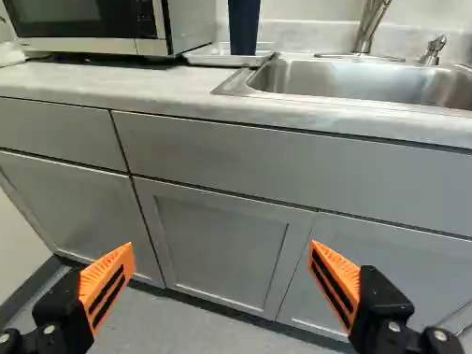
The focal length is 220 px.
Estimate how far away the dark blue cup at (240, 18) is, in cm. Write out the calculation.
Physical size ~ 7.4 cm
Edge pixels: (229, 18), (258, 18)
Size in the image = 258 - 229 = 29 px
Distance = focal length * physical size / size in the image = 220 * 7.4 / 29 = 56.1 cm
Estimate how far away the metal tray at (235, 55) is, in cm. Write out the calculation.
Physical size ~ 24.0 cm
Edge pixels: (183, 55), (271, 55)
Size in the image = 271 - 183 = 88 px
Distance = focal length * physical size / size in the image = 220 * 24.0 / 88 = 60.0 cm
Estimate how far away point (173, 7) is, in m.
0.523
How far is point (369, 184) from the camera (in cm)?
38.9
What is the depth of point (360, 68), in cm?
64.4
